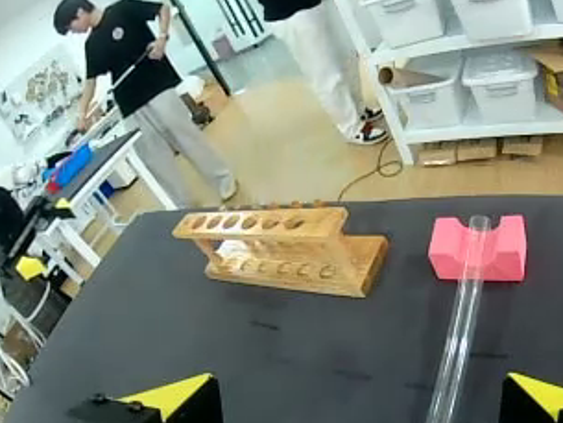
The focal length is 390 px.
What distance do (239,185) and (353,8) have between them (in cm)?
146.3

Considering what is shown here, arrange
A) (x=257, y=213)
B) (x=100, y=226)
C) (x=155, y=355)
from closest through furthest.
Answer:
(x=257, y=213)
(x=155, y=355)
(x=100, y=226)

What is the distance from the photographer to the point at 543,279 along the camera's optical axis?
26.5 centimetres

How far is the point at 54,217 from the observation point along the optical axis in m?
0.52

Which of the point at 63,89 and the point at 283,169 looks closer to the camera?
the point at 283,169

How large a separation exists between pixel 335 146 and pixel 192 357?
2.02 metres

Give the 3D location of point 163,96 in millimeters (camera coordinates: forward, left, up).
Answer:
(2028, 671, 626)

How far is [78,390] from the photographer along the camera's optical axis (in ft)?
1.60

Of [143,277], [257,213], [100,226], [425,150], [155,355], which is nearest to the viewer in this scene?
[257,213]

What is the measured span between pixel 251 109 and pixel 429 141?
2.38 metres

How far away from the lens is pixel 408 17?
1287mm

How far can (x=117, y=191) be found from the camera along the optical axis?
169.61 inches

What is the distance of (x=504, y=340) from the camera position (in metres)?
0.25

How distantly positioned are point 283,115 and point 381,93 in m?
1.64

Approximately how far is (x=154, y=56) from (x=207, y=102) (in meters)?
2.37

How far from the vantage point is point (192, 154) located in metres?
2.28

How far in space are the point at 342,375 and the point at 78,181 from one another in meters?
1.86

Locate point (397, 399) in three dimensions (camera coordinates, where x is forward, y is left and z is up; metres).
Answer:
(0.263, -0.084, -0.144)

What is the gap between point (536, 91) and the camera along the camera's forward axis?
1356 mm

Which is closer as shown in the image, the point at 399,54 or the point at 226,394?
the point at 226,394

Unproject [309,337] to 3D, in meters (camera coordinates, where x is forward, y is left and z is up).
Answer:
(0.355, -0.024, -0.118)

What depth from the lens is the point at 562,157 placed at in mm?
1298
